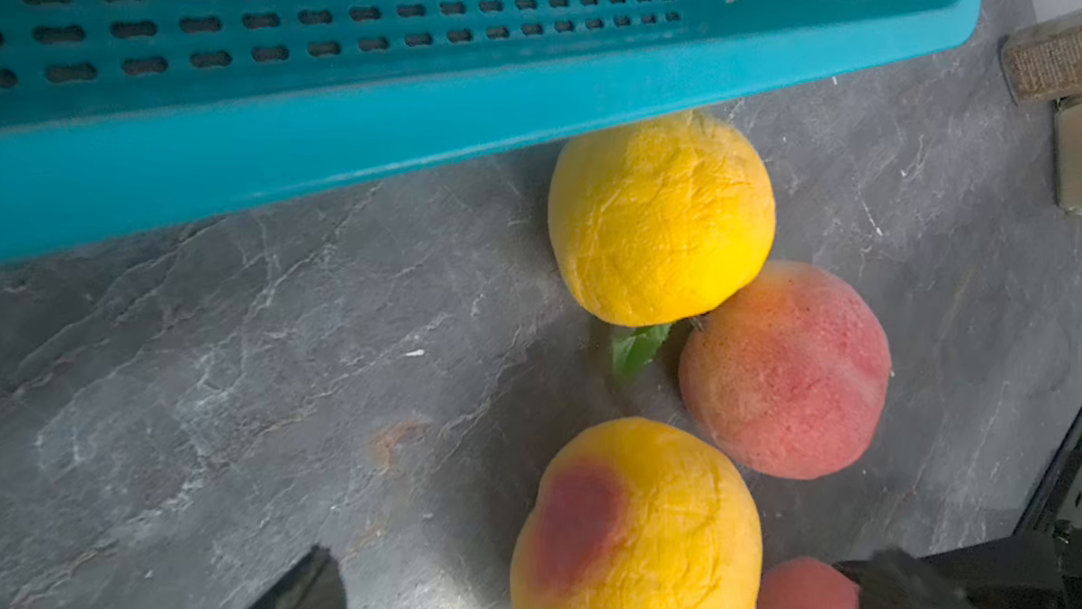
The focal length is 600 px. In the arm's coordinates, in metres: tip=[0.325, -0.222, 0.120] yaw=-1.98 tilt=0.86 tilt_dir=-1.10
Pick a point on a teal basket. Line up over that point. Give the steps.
Teal basket: at (45, 59)
Going straight down, the gripper lands at: (384, 459)
Offset right in the picture ≈ -0.088 m
Offset up in the picture ≈ 0.098 m
Picture right, in the arm's axes = (cos(yaw), sin(yaw)) = (cos(-1.98), sin(-1.98)) = (-0.398, -0.917)
Picture up, in the arm's axes = (-sin(yaw), cos(yaw)) = (0.917, -0.398)
Move = offset right × picture right + offset up × picture up = -0.088 × (-0.398, -0.917) + 0.098 × (0.917, -0.398) = (0.125, 0.042) m
New position = tip + move = (0.325, -0.222) + (0.125, 0.042) = (0.450, -0.180) m
Distance to move = √(0.125² + 0.042²) = 0.132 m
Already lined up (within 0.02 m)? 0.132 ≥ 0.02, so no
